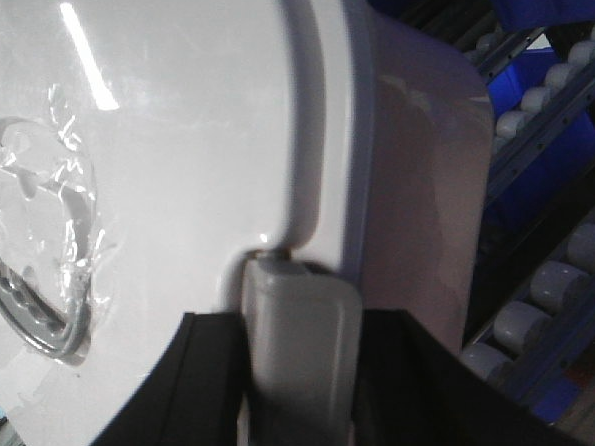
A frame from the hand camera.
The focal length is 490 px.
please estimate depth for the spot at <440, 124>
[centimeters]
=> Relative to the camera, the spot at <440, 124> sits at a depth of 12.7 centimeters.
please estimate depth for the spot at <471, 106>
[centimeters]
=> Relative to the camera, the spot at <471, 106> sits at a depth of 13.5 centimeters.
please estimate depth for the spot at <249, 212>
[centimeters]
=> Relative to the camera, the spot at <249, 212> sits at a depth of 11.6 centimeters.
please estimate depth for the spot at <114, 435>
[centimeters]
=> Relative to the camera, the spot at <114, 435> sits at a depth of 6.9 centimeters.
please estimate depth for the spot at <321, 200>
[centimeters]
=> Relative to the camera, the spot at <321, 200> sits at a depth of 10.7 centimeters.
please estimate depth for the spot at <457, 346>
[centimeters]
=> Relative to the camera, the spot at <457, 346> sits at a depth of 15.2 centimeters.
